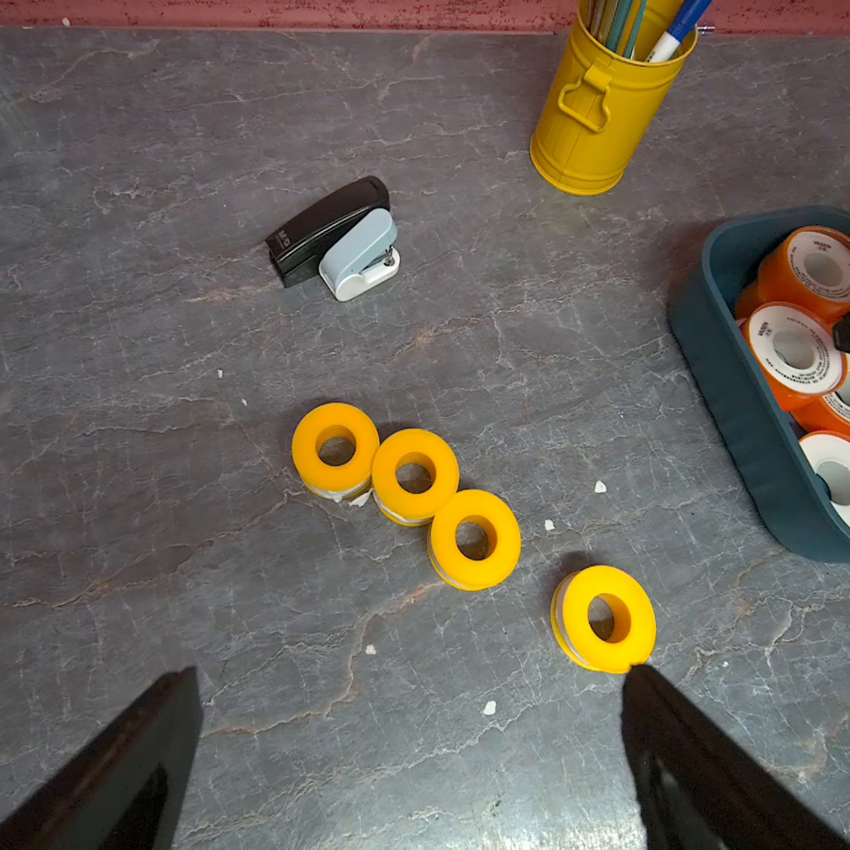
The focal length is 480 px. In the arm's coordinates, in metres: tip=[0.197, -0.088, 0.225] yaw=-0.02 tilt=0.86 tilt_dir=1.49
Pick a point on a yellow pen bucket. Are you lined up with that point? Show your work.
Yellow pen bucket: pixel (608, 93)
Going straight down, the gripper lands at: (380, 649)
Error right in the image ≈ 0.160 m
Error up in the image ≈ 0.358 m
Image right, in the arm's axes = (cos(yaw), sin(yaw)) = (cos(-0.02), sin(-0.02)) = (1.000, -0.020)
Image up, in the arm's axes = (-sin(yaw), cos(yaw)) = (0.020, 1.000)
Move = error right · image right + error up · image up = 0.160 · (1.000, -0.020) + 0.358 · (0.020, 1.000) = (0.167, 0.355) m
New position = tip + move = (0.197, -0.088) + (0.167, 0.355) = (0.364, 0.267) m
Length of the move = √(0.167² + 0.355²) = 0.392 m
Lined up (within 0.02 m)? 0.392 ≥ 0.02, so no
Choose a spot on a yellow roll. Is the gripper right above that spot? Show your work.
Yellow roll: pixel (471, 574)
Going straight down, the gripper lands at: (380, 649)
Error right in the image ≈ 0.054 m
Error up in the image ≈ 0.041 m
Image right, in the arm's axes = (cos(yaw), sin(yaw)) = (cos(-0.02), sin(-0.02)) = (1.000, -0.020)
Image up, in the arm's axes = (-sin(yaw), cos(yaw)) = (0.020, 1.000)
Move = error right · image right + error up · image up = 0.054 · (1.000, -0.020) + 0.041 · (0.020, 1.000) = (0.055, 0.040) m
New position = tip + move = (0.197, -0.088) + (0.055, 0.040) = (0.252, -0.048) m
Length of the move = √(0.055² + 0.040²) = 0.068 m
Lined up (within 0.02 m)? 0.068 ≥ 0.02, so no
